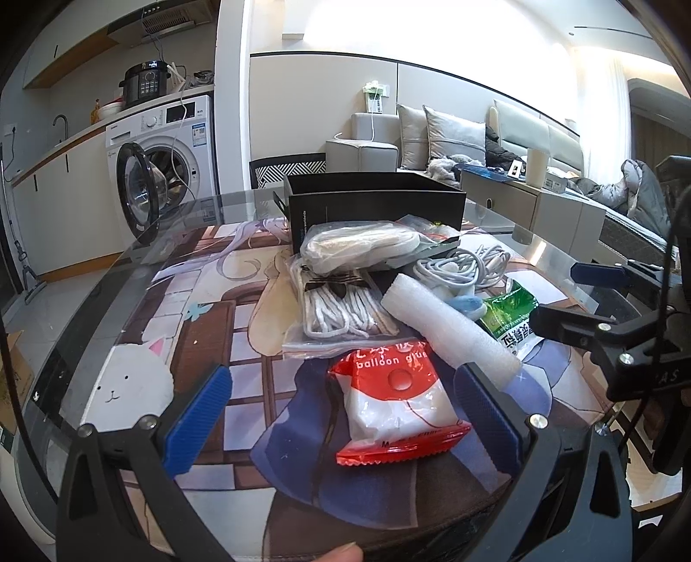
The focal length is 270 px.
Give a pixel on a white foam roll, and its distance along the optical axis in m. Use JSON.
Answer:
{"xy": [449, 333], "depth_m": 0.132}

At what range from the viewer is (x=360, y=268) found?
188mm

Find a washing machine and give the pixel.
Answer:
(164, 173)

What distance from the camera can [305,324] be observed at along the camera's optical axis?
155mm

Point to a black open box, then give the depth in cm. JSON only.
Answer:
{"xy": [376, 199], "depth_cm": 22.0}

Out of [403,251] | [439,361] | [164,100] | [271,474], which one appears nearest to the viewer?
[271,474]

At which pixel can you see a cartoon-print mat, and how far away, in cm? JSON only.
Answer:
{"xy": [143, 381], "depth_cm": 12.9}

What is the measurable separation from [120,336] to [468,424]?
0.821ft

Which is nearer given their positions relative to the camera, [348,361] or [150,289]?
[348,361]

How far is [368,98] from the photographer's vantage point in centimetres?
147.5

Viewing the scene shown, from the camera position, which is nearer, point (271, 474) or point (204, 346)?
point (271, 474)

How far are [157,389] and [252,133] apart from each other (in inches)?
70.82

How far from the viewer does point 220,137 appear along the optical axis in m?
1.020

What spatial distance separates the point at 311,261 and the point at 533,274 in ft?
0.836

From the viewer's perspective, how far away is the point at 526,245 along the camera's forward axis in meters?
0.331

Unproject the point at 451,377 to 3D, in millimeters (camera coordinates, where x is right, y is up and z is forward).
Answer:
(63, -52, 140)

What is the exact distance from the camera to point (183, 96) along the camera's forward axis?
850mm

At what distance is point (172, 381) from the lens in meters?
0.133

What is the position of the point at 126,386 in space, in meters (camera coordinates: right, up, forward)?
(-0.144, -0.065, 0.122)

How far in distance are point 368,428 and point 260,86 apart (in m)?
1.907

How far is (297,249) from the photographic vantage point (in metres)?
0.228

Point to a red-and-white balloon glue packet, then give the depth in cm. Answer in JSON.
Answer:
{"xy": [397, 398], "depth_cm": 10.9}
